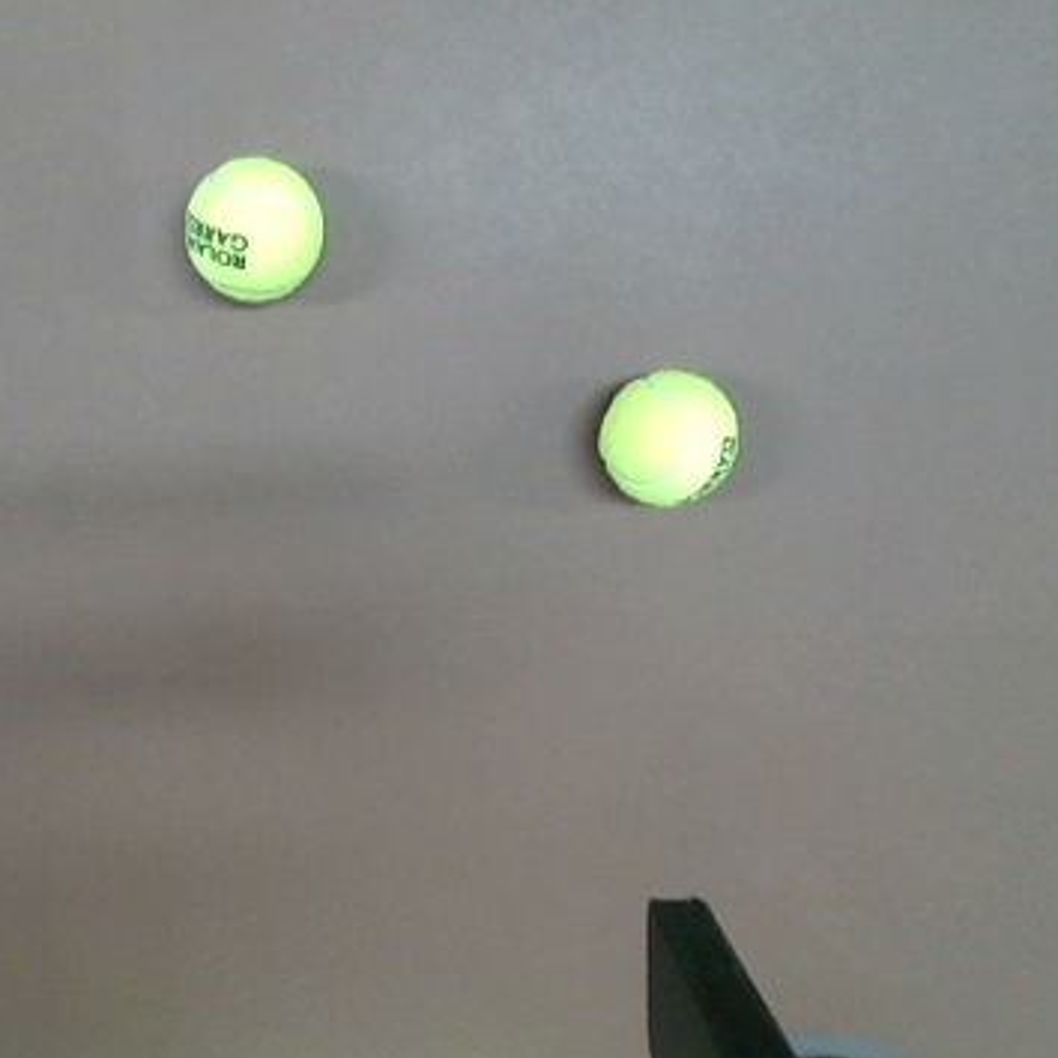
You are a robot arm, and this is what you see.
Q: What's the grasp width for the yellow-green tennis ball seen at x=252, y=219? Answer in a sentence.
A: A gripper closing on the yellow-green tennis ball seen at x=252, y=219 needs an opening of about 2.5 inches.
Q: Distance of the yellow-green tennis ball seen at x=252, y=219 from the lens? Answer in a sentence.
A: The camera depth at the yellow-green tennis ball seen at x=252, y=219 is 21.2 inches.
